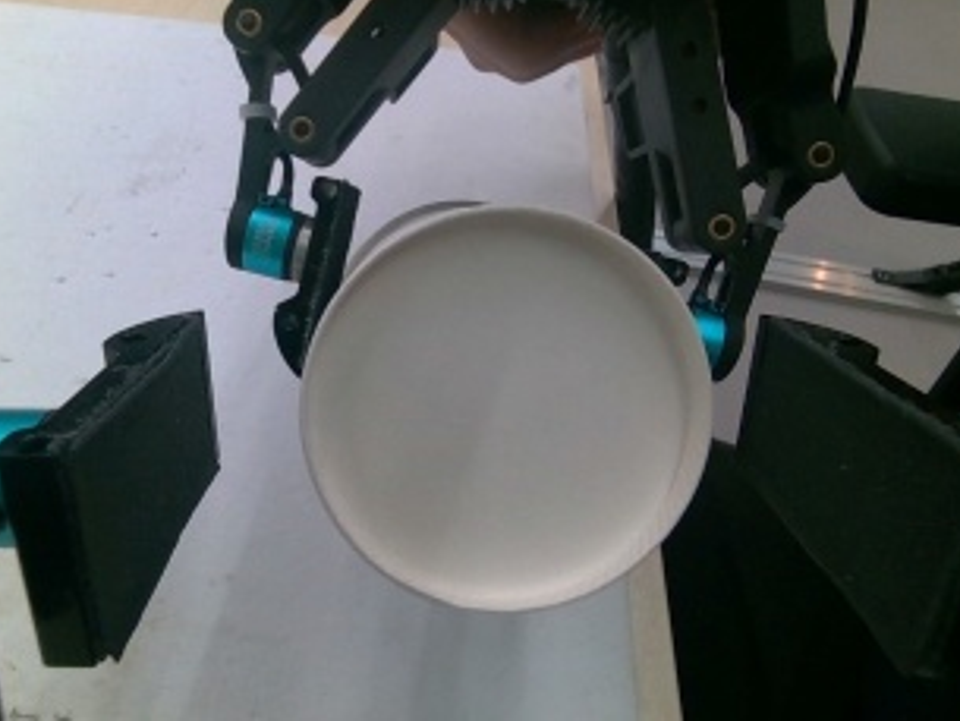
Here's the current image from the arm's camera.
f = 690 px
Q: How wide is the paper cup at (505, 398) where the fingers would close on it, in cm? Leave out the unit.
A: 4.9
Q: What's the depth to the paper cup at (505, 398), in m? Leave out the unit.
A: 0.083
